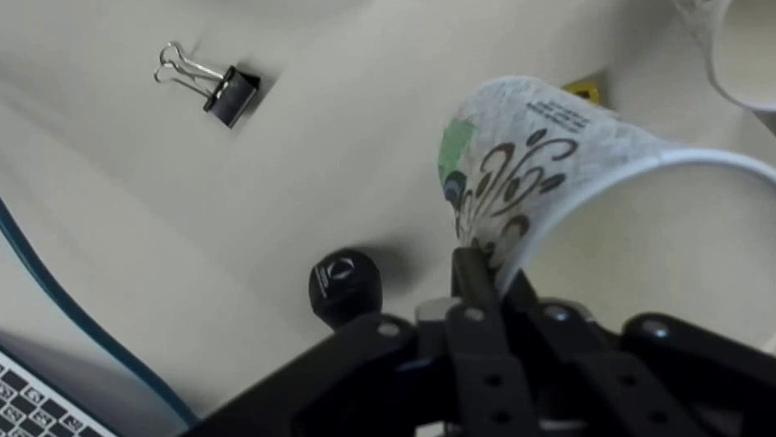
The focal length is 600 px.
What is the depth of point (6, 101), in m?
0.358
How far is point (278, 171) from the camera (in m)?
0.407
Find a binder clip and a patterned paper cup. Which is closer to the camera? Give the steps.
Binder clip: pixel (228, 88), depth ≈ 34.8 cm
Patterned paper cup: pixel (646, 224), depth ≈ 19.9 cm
Depths: 19.9 < 34.8
Answer: patterned paper cup
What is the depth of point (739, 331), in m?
0.180
